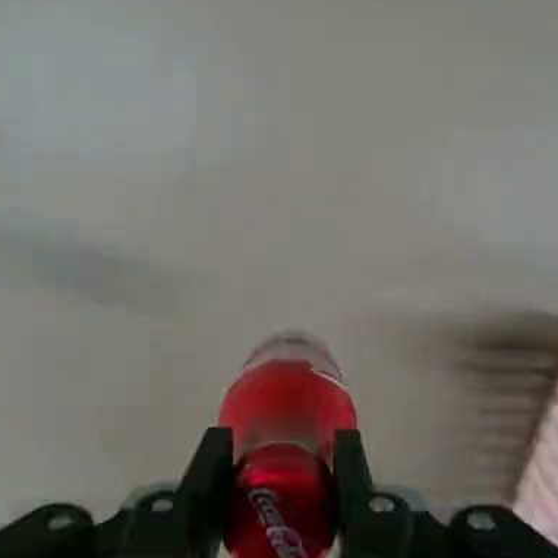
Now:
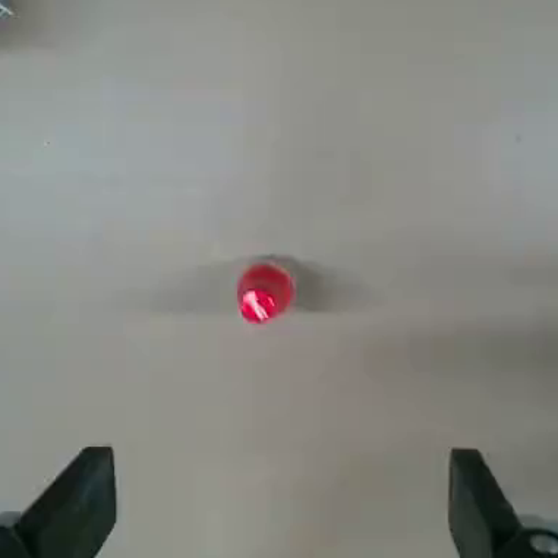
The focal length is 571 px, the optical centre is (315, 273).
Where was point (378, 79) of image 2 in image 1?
[245, 91]
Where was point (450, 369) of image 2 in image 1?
hidden
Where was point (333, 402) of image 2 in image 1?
[122, 436]
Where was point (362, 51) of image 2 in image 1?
[233, 54]
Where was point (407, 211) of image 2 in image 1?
[247, 249]
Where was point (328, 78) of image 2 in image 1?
[187, 75]
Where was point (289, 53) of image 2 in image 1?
[147, 35]
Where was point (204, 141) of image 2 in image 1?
[30, 113]
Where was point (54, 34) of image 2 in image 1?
out of view
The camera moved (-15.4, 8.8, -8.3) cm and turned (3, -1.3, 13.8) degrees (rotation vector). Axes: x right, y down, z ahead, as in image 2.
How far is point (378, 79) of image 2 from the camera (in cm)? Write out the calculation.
In image 1: (245, 91)
Lens distortion: small
Without the rotation = (245, 91) rotated by (-3, 1.3, -13.8) degrees = (222, 144)
Disparity in x = 222 − 378 = -156 px
Pixels from centre = 222 − 315 = -93 px
Depth = (focal length × move right − pixels from centre × move ahead) ÷ disparity = (571 × (-15.4) − (-93) × (-8.3)) ÷ (-156) = (-8793.4 − 771.9) ÷ (-156) = -9565.3 ÷ (-156) = 61.3 cm
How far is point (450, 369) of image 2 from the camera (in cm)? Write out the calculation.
In image 1: hidden, so can't triangulate
Depth by eye ≈ 64.9 cm
